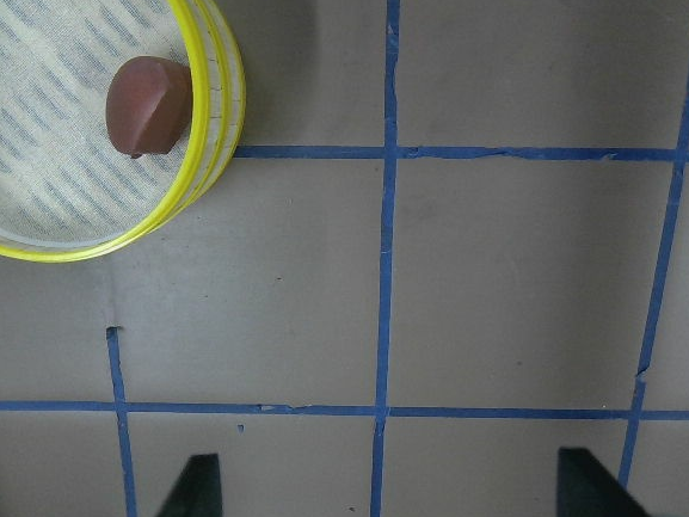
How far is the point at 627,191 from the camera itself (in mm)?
457

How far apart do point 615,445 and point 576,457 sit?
0.46 metres

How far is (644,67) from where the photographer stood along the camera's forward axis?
43.0 cm

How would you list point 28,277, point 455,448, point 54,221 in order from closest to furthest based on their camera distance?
1. point 54,221
2. point 28,277
3. point 455,448

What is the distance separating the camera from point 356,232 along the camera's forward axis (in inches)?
18.59

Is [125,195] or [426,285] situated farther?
[426,285]

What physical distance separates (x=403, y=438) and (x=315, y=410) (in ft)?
0.29

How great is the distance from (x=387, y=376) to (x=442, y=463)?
10.8cm

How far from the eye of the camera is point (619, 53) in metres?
0.43

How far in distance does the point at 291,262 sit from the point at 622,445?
36.1 centimetres

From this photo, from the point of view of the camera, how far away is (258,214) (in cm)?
47.0

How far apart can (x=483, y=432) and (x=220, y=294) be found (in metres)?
0.28

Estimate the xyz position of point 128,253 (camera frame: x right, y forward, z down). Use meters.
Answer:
(-0.188, 0.482, -0.004)

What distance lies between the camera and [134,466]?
1.776ft

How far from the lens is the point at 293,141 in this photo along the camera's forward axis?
17.81 inches

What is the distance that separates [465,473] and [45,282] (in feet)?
1.41

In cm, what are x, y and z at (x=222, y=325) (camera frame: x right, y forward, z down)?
(-11.0, 49.9, 6.0)

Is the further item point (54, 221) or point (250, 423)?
point (250, 423)

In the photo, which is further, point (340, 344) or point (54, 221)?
point (340, 344)

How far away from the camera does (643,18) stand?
42.0 cm

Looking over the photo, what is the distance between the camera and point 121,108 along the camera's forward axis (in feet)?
1.17

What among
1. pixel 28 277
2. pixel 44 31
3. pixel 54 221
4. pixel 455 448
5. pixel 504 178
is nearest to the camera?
pixel 44 31

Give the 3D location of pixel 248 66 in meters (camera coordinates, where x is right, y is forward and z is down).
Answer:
(-0.076, 0.438, -0.152)
